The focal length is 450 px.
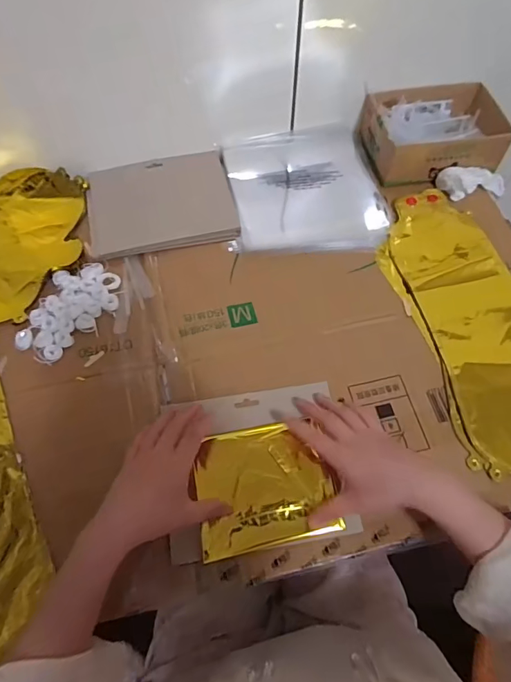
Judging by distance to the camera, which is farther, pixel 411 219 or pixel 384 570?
pixel 411 219

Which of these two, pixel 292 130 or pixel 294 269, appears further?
pixel 292 130

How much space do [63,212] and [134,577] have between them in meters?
0.49

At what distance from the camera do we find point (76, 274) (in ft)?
1.93

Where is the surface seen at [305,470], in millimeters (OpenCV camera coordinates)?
(54, 138, 474)

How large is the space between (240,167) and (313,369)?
1.303 feet

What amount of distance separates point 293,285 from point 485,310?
24.1 cm

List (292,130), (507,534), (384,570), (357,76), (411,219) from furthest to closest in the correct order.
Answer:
(357,76), (292,130), (411,219), (384,570), (507,534)

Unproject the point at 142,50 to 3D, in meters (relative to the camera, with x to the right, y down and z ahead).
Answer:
(-0.147, -0.379, 0.590)

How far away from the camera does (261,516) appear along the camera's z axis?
0.45 meters

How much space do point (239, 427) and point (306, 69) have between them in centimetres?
52.2

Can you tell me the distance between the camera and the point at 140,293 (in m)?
0.58

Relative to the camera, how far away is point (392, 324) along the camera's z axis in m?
0.56

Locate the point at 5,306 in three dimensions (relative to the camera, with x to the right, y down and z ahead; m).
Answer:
(-0.312, -0.042, 0.561)

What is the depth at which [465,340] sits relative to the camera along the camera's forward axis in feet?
1.77

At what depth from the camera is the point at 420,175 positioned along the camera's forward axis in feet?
2.20

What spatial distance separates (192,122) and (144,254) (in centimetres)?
22.5

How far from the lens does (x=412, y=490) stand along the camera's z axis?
1.331ft

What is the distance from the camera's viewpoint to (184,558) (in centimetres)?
44.0

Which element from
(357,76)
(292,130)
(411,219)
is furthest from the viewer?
(357,76)

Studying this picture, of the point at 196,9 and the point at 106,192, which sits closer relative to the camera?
the point at 196,9

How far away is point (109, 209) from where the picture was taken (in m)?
0.65

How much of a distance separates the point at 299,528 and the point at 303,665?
11.7 cm
